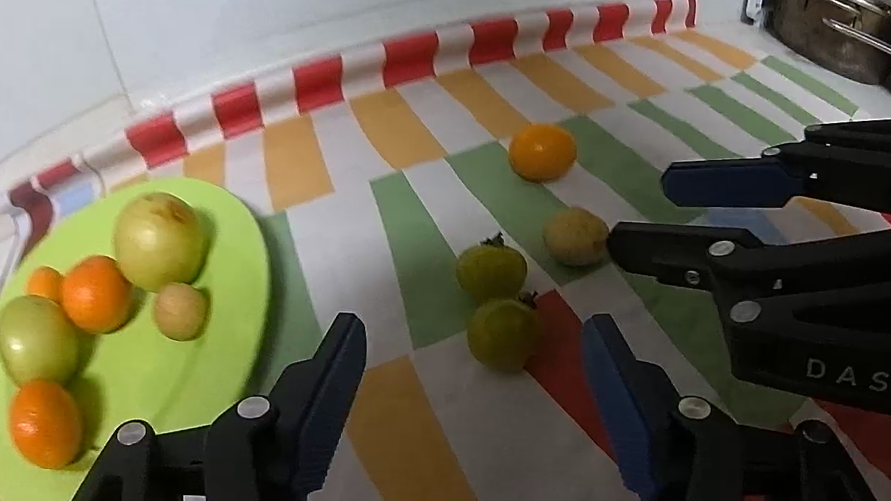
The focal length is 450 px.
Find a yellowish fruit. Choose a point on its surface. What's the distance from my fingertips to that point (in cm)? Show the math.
Where the fingertips would meet: at (472, 324), depth ≈ 13.1 cm
Yellowish fruit: at (576, 236), depth ≈ 19.1 cm
Forward = object depth − fingertip depth = 19.1 − 13.1 = 6.0 cm
Right of the fingertips ≈ 4.6 cm
Down from the fingertips ≈ -2.2 cm
Straight-line distance = √(forward² + right² + down²) = √(6.0² + 4.6² + (-2.2)²) = 7.9 cm
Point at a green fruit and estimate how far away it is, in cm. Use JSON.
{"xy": [504, 333], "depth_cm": 15.6}
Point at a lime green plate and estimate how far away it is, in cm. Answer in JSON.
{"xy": [217, 367], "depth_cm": 14.8}
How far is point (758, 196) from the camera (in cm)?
14.0
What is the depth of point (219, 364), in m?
0.149
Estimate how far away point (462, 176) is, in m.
0.256
